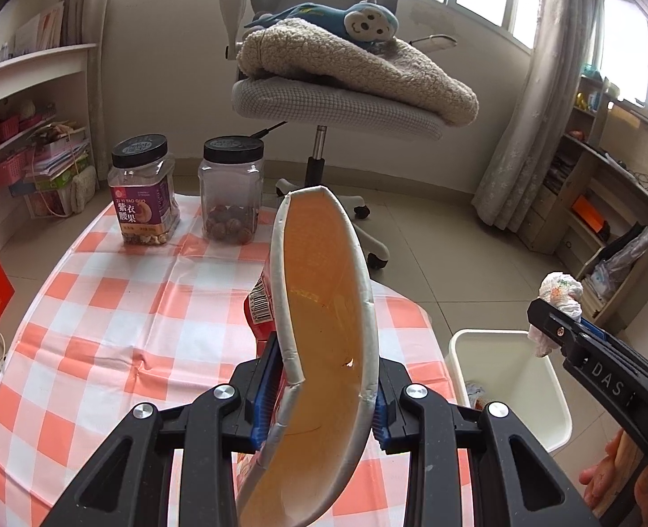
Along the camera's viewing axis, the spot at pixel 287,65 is 408 millimetres out.
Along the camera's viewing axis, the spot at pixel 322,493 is 72 millimetres out.
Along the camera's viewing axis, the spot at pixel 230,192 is 386 millimetres out.
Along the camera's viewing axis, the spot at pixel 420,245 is 1050 millimetres out.
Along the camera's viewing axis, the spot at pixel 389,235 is 1057 millimetres out.
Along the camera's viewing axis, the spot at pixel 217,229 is 428 millimetres out.
